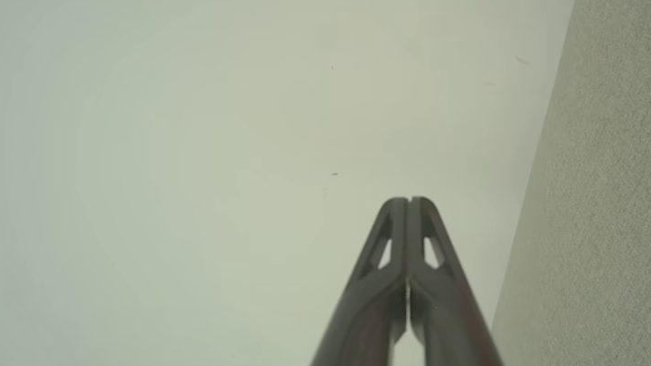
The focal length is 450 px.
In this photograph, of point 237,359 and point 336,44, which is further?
point 237,359

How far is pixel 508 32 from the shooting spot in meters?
0.475

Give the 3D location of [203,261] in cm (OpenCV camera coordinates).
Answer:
(-16.5, 10.9, 67.9)

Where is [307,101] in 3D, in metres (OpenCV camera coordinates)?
(-0.020, -0.098, 0.549)

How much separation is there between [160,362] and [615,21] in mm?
795

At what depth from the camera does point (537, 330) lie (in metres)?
0.392

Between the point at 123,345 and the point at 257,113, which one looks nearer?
the point at 257,113

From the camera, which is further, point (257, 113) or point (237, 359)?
point (237, 359)

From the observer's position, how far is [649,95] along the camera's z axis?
21.5 cm

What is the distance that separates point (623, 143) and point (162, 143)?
1.683ft

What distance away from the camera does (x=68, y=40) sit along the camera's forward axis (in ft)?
1.777

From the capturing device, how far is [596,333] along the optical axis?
0.269 meters

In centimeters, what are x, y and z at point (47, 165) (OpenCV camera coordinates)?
(-33.6, -2.2, 62.4)

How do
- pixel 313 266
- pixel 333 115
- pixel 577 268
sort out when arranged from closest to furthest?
pixel 577 268 → pixel 333 115 → pixel 313 266

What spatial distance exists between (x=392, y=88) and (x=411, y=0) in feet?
0.342

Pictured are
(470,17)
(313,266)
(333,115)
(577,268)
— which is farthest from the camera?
(313,266)

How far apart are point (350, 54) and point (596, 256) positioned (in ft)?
1.143

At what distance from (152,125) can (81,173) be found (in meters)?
0.119

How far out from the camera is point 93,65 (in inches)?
21.79

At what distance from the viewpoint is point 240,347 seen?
0.759 meters

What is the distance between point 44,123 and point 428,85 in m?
0.455

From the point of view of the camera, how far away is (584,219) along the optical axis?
0.969 ft

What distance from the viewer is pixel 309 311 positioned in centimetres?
70.8
